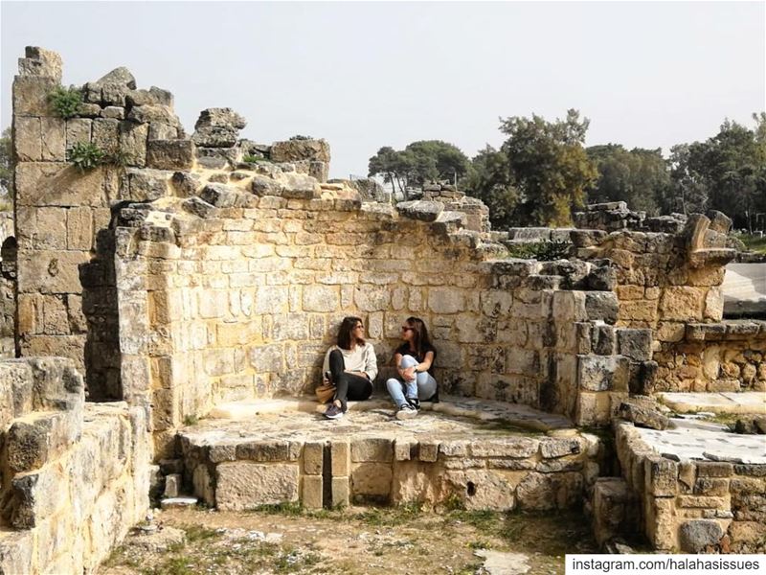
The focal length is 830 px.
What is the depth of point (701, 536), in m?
5.977
